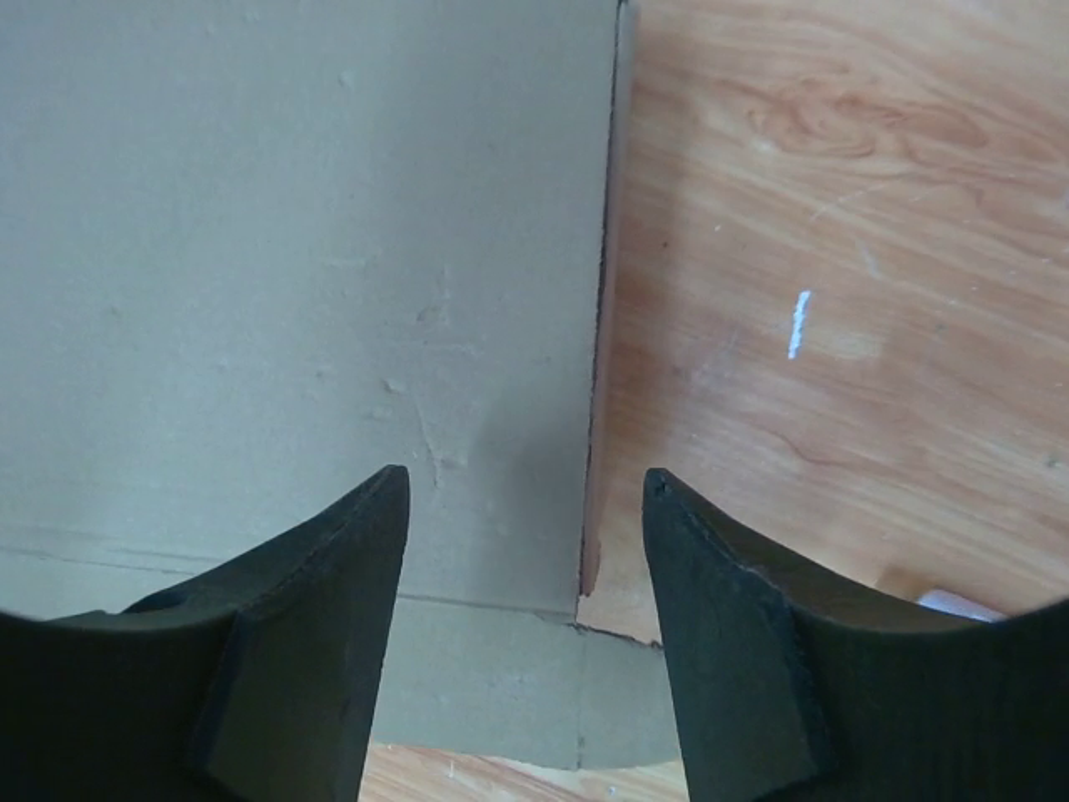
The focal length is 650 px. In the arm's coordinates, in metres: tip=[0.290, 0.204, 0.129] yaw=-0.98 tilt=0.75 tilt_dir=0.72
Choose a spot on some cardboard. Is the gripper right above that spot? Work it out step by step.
Cardboard: pixel (306, 249)
Spot straight below the gripper: (522, 450)
Offset right in the picture ≈ -0.066 m
Offset up in the picture ≈ 0.058 m
Picture right, in the arm's axes = (cos(yaw), sin(yaw)) = (cos(-0.98), sin(-0.98)) = (0.557, -0.830)
Picture up, in the arm's axes = (-sin(yaw), cos(yaw)) = (0.830, 0.557)
Move = offset right · picture right + offset up · picture up = -0.066 · (0.557, -0.830) + 0.058 · (0.830, 0.557) = (0.011, 0.087) m
New position = tip + move = (0.290, 0.204) + (0.011, 0.087) = (0.301, 0.291) m
Length of the move = √(0.011² + 0.087²) = 0.088 m
Lined up (within 0.02 m)? 0.088 ≥ 0.02, so no
